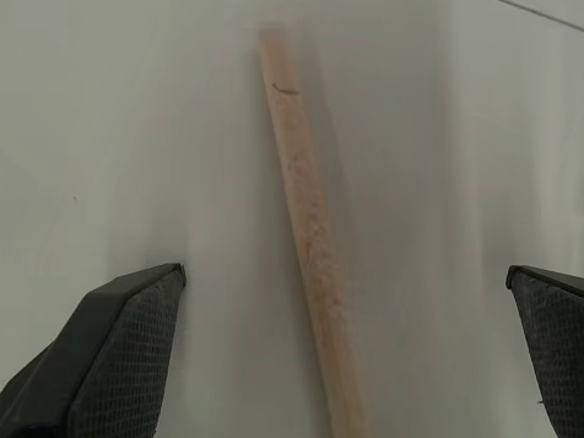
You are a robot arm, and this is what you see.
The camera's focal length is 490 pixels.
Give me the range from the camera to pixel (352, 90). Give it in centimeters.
About 12.0 centimeters
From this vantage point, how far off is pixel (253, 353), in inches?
About 4.0 inches
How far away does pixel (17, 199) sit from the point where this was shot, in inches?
About 3.9 inches
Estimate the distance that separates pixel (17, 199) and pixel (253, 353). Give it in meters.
About 0.058 meters
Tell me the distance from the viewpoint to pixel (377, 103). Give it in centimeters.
About 12.1 centimeters
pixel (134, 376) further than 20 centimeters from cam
No
